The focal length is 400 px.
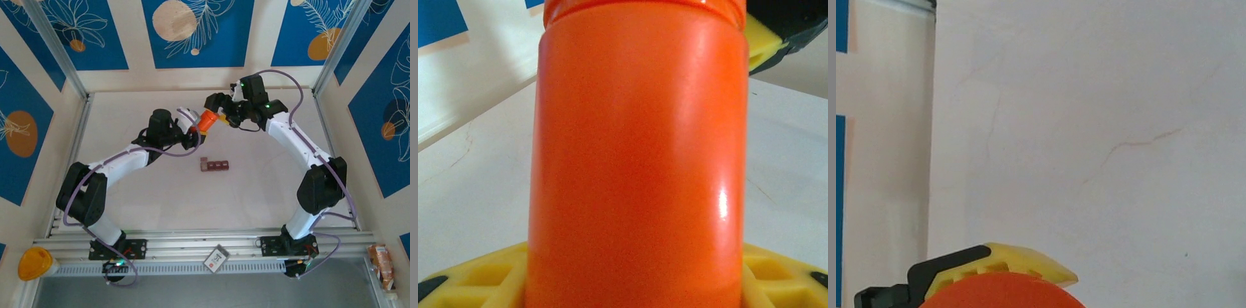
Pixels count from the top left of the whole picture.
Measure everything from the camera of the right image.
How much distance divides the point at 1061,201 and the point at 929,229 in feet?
1.095

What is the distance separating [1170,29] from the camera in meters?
0.359

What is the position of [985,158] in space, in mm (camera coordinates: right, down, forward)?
(-78, 7, 561)

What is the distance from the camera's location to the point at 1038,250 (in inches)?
18.22

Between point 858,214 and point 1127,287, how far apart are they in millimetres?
510

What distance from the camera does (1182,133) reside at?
0.341 m

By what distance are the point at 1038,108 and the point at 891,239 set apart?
419 millimetres

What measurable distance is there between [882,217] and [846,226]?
65 mm

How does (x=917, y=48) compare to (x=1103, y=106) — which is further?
(x=917, y=48)

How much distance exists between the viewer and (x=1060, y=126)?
452 millimetres

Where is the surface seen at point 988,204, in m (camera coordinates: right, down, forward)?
(-0.074, 0.072, 0.549)

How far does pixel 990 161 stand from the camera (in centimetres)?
55.4

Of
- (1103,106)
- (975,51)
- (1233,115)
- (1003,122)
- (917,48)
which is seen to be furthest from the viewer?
(917,48)

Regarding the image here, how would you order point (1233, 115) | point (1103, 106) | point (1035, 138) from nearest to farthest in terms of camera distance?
point (1233, 115)
point (1103, 106)
point (1035, 138)

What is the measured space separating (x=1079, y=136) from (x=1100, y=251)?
0.122 m

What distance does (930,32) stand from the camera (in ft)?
2.553

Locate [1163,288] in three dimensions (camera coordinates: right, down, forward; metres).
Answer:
(0.106, 0.117, 0.341)

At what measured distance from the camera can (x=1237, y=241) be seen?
300 millimetres

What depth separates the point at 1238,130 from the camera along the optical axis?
308mm

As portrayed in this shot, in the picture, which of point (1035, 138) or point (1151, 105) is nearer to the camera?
point (1151, 105)

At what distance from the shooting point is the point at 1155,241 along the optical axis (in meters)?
0.350

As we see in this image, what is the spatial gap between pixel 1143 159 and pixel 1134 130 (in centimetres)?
2.9
